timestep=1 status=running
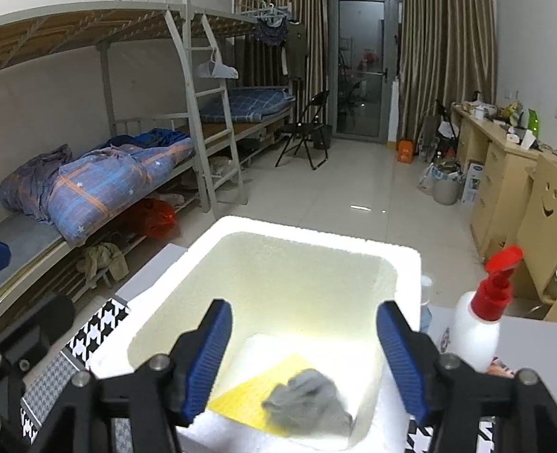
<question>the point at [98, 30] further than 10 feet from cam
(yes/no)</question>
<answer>No.</answer>
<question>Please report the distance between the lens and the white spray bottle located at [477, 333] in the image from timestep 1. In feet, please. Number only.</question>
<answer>0.5</answer>
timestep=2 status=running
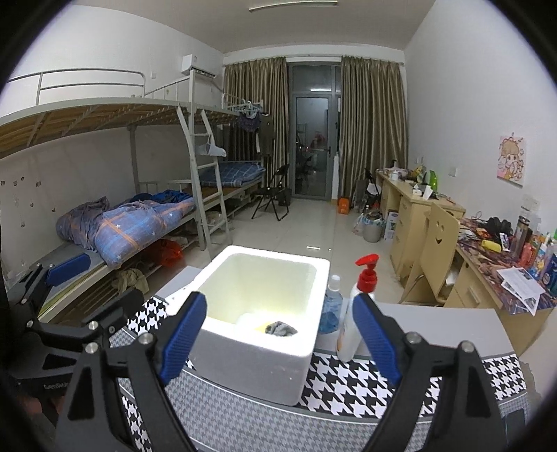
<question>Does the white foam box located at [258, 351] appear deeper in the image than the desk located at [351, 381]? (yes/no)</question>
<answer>No.</answer>
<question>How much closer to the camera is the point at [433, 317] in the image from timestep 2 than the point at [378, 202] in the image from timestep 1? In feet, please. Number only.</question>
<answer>5.9</answer>
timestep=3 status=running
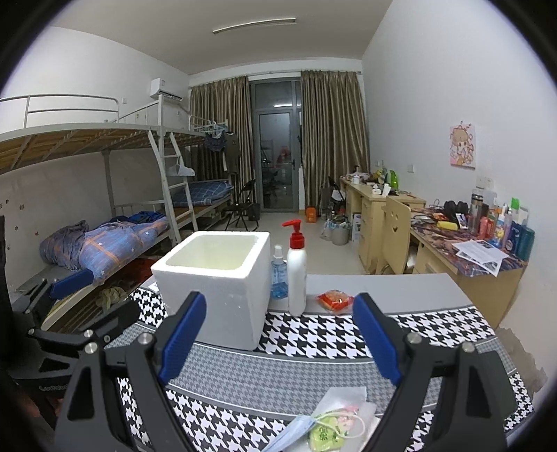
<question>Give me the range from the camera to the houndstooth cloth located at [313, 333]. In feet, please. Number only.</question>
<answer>1.2</answer>
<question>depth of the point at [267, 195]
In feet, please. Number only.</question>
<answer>13.4</answer>
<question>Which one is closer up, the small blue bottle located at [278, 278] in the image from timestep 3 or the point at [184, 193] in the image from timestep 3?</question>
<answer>small blue bottle located at [278, 278] in the image from timestep 3</answer>
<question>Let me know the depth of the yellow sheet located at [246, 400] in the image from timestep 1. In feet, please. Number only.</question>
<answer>0.8</answer>
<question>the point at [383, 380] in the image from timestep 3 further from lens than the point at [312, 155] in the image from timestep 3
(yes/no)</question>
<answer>No.</answer>
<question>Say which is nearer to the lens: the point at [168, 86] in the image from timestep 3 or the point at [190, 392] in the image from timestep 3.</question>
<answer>point at [190, 392] in the image from timestep 3</answer>
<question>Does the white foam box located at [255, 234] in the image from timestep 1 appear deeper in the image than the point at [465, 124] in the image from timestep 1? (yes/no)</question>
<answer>No.</answer>
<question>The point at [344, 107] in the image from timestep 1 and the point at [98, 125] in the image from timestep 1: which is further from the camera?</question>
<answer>point at [344, 107] in the image from timestep 1</answer>
